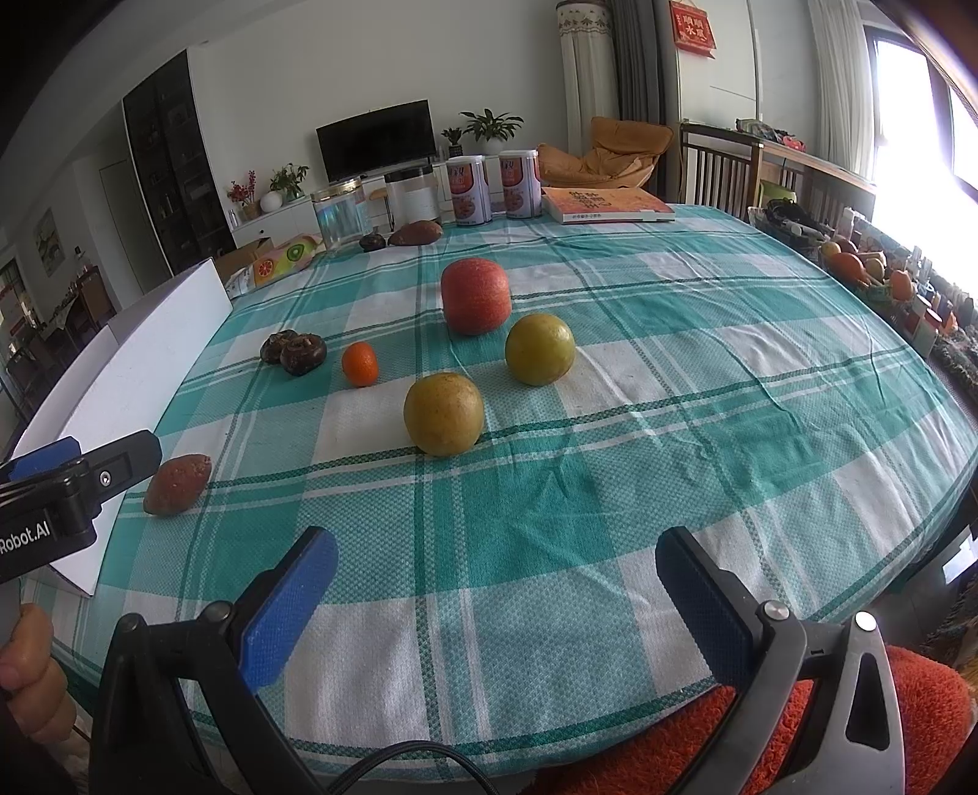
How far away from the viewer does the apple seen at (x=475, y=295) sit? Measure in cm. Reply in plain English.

The distance from the camera to the apple seen at (x=475, y=295) is 28.4cm.

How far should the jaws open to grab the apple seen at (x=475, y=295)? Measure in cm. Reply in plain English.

The apple seen at (x=475, y=295) is approximately 5.5cm in width.

